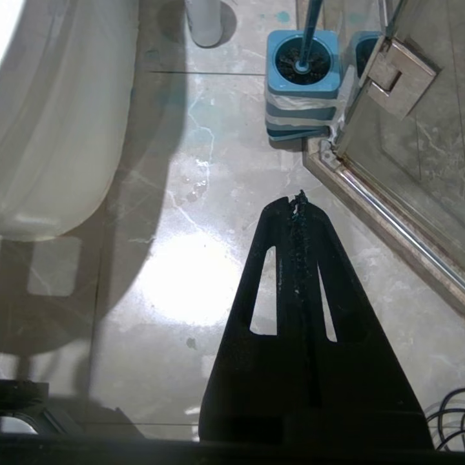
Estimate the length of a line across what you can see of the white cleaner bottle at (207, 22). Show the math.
Physical size ~ 5.7 cm
Endpoints: (188, 24), (220, 21)
Size in the image = sqrt((220 - 188)**2 + (24 - 21)**2) = 32 px
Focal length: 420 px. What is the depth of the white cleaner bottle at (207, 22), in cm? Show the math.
Distance from the camera = focal length * physical size / size in the image = 420 * 5.7 / 32 = 74.8 cm
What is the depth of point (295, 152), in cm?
71.9
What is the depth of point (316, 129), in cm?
65.1
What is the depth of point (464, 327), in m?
0.639
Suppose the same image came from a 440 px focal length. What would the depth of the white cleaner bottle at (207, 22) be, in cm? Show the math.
Distance from the camera = focal length * physical size / size in the image = 440 * 5.7 / 32 = 78.4 cm
